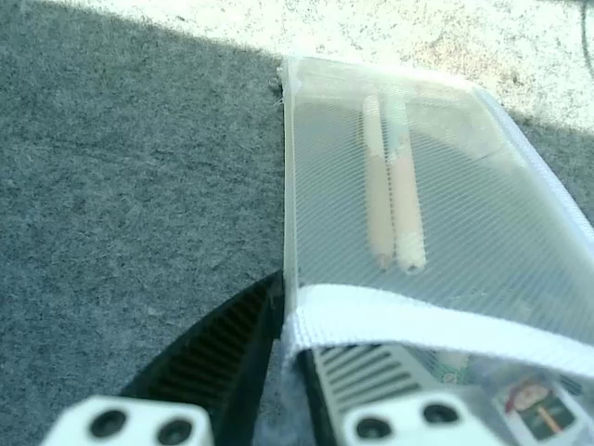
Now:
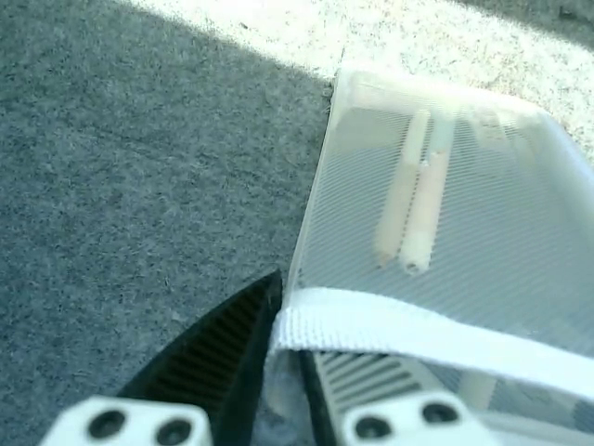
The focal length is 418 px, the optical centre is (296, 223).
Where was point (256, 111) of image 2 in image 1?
[204, 102]
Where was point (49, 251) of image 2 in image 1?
[23, 263]
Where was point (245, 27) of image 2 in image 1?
[182, 19]
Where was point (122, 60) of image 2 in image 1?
[66, 69]
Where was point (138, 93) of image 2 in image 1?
[87, 99]
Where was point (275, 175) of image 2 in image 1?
[230, 162]
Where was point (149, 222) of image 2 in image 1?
[115, 223]
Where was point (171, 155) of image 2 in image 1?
[126, 156]
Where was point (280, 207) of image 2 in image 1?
[240, 193]
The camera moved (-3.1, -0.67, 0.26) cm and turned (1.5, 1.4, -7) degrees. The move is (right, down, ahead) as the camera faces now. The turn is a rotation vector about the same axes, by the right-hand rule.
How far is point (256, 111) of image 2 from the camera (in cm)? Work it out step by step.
In image 1: (204, 102)
Lens distortion: small
With the camera's turn undone = (204, 102) rotated by (-1.5, -1.4, 7) degrees = (209, 102)
Shift in x = 209 - 256 = -47 px
Pixels from centre = 209 - 296 = -87 px
Depth = (focal length * move right - pixels from centre * move ahead) / shift = (418 * (-3.1) - (-87) * 0.26) / (-47) = (-1295.8 - (-22.62)) / (-47) = -1273.18 / (-47) = 27.1 cm
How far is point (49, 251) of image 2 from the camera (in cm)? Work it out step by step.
In image 1: (23, 263)
Lens distortion: small
With the camera's turn undone = (23, 263) rotated by (-1.5, -1.4, 7) degrees = (4, 240)
Shift in x = 4 - 49 = -45 px
Pixels from centre = 4 - 296 = -292 px
Depth = (focal length * move right - pixels from centre * move ahead) / shift = (418 * (-3.1) - (-292) * 0.26) / (-45) = (-1295.8 - (-75.92)) / (-45) = -1219.88 / (-45) = 27.1 cm
